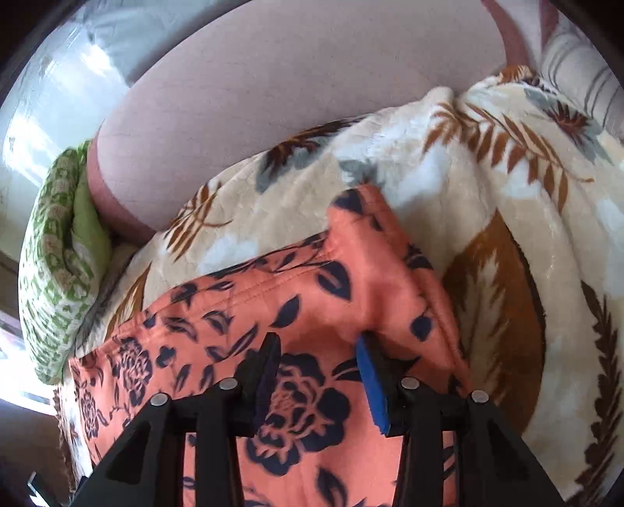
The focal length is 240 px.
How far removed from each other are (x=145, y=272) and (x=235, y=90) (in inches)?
9.50

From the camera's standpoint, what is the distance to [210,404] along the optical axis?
0.07 metres

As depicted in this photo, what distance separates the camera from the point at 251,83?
7.39 inches

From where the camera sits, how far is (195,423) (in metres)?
0.06

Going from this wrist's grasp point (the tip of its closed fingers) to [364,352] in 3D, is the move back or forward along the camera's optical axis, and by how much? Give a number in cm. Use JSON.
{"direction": "back", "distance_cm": 2.9}

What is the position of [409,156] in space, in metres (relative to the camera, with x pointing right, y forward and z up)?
(0.069, 0.154, 0.088)

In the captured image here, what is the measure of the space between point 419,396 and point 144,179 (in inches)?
14.04

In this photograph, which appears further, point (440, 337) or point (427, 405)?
point (440, 337)

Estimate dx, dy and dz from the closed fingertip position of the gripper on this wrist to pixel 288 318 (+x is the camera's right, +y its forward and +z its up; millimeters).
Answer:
(-17, 2, 12)

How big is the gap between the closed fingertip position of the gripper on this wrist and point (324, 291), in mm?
28

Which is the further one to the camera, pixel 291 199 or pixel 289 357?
pixel 291 199

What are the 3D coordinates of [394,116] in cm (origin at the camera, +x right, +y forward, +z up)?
(7.6, 18.8, 15.3)

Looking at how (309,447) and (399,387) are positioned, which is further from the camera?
(309,447)

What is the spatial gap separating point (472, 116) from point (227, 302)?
0.807 ft

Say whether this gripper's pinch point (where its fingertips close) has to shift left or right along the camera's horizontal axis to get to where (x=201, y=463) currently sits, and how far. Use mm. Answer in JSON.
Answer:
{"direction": "left", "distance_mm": 31}

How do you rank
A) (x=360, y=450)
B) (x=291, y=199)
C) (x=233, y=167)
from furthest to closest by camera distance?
(x=233, y=167)
(x=291, y=199)
(x=360, y=450)

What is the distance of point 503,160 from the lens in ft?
0.38

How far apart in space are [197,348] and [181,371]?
24 mm

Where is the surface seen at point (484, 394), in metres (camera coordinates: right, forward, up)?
(0.062, 0.064, -0.044)

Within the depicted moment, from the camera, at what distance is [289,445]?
0.10 meters

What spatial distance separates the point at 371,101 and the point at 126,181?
0.33 metres

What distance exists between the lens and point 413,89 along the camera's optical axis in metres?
0.20

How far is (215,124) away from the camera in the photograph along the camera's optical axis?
0.697 ft

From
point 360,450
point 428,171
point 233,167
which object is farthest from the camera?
point 233,167

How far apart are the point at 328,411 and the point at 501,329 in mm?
97

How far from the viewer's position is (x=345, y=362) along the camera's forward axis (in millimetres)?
114

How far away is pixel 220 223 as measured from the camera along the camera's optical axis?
0.21m
